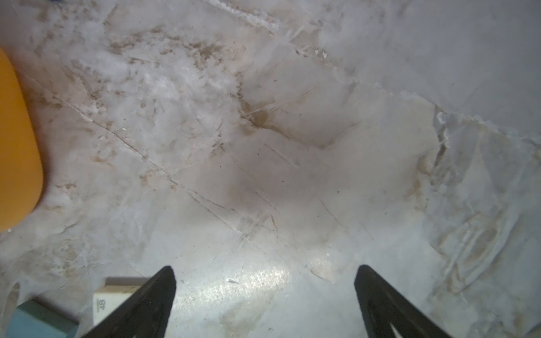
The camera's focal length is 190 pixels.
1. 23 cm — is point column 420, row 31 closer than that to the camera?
Yes
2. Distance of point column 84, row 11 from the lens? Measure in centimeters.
Roughly 14.3 cm
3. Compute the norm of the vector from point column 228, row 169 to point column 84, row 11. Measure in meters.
Roughly 0.156 m
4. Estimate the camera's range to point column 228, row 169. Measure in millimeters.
Roughly 143 mm
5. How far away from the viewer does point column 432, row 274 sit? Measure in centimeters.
Roughly 14.0 cm
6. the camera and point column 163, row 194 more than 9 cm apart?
Yes
